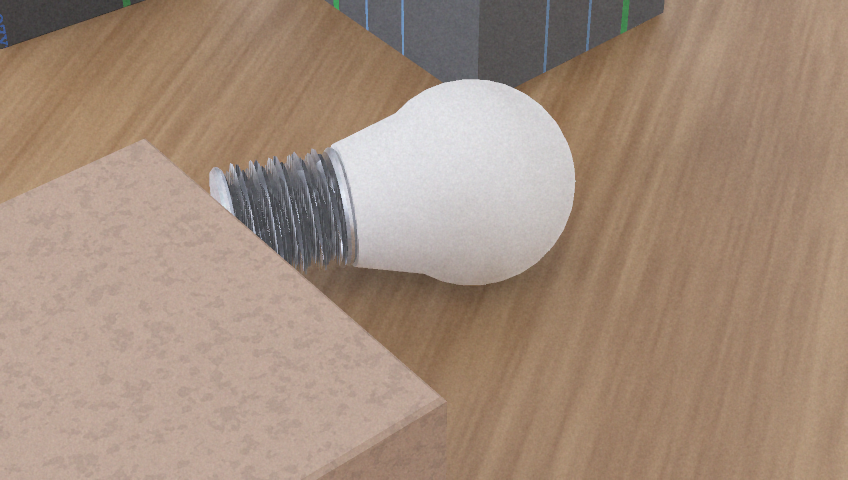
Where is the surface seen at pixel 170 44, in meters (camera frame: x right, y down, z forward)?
(-0.065, -0.050, 0.441)

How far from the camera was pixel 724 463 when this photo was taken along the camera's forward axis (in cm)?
33.2

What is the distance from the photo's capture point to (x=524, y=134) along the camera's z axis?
346mm

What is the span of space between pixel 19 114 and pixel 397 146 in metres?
0.12

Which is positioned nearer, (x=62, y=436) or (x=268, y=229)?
(x=62, y=436)

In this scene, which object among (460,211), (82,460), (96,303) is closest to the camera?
(82,460)

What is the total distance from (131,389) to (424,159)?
4.19 inches

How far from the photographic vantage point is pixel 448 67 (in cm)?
42.1

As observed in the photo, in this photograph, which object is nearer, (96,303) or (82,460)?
(82,460)

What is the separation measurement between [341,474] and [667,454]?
10.6 cm

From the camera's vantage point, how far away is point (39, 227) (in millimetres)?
283

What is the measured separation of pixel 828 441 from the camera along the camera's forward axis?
33.6 cm

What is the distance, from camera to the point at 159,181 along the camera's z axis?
29.2cm

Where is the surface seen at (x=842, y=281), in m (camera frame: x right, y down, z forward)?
(0.091, 0.009, 0.372)

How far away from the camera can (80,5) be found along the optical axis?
0.45 m

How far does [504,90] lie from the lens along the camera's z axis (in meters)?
0.35

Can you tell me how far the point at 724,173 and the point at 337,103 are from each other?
0.10m

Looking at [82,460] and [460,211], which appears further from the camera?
[460,211]

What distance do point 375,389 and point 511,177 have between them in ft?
0.32

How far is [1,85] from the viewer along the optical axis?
427 mm

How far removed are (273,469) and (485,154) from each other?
11.6cm

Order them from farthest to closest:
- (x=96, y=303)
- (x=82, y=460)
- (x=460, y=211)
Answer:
1. (x=460, y=211)
2. (x=96, y=303)
3. (x=82, y=460)

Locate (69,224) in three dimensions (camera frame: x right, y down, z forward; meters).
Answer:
(-0.059, -0.003, 0.283)
